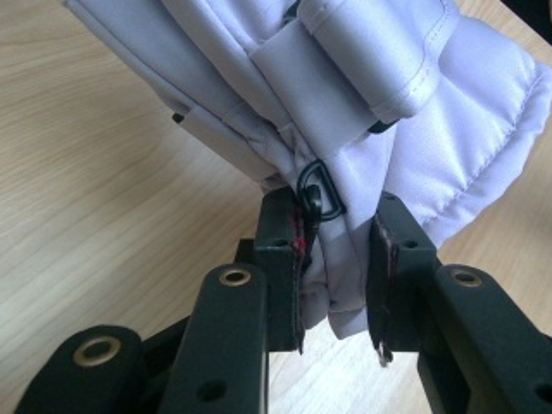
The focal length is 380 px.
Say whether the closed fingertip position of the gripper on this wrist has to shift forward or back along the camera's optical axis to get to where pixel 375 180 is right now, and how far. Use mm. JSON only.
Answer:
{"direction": "back", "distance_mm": 22}

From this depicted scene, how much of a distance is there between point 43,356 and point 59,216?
0.198 ft

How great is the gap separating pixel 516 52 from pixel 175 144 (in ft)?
0.529

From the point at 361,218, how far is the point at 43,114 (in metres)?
0.180

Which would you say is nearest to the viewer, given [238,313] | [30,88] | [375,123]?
[238,313]

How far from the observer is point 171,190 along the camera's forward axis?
19.5 cm

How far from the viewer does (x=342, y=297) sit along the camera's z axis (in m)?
0.096

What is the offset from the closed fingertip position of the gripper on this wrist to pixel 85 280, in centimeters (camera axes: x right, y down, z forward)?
(-9.9, 2.5, 5.5)

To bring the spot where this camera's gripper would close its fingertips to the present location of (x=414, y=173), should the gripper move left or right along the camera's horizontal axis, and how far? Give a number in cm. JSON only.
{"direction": "right", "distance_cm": 2.5}

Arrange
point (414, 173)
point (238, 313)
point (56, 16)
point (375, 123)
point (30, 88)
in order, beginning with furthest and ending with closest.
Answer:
point (56, 16) → point (30, 88) → point (414, 173) → point (375, 123) → point (238, 313)

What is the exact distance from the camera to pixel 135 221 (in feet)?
0.605

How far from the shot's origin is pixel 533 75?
118mm

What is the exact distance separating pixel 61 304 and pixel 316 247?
12.6 cm

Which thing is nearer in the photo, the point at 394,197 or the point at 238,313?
the point at 238,313

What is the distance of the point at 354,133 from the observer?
0.270 feet

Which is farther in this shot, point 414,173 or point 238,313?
point 414,173

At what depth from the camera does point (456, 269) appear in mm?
72

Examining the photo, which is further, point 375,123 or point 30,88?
point 30,88

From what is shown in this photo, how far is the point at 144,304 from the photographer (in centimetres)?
17.0

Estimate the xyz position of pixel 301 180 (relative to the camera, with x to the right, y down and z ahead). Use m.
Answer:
(0.006, -0.006, 0.087)

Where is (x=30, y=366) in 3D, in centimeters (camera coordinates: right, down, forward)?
(-9.6, 6.3, 15.0)

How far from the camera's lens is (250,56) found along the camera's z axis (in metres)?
0.077

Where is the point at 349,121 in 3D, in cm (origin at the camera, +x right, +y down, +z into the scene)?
(1.6, -1.9, 8.1)

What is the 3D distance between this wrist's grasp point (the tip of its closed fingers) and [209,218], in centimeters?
9.5

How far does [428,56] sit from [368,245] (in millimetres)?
45

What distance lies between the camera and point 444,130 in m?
0.110

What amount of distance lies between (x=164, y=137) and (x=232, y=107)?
13.1 cm
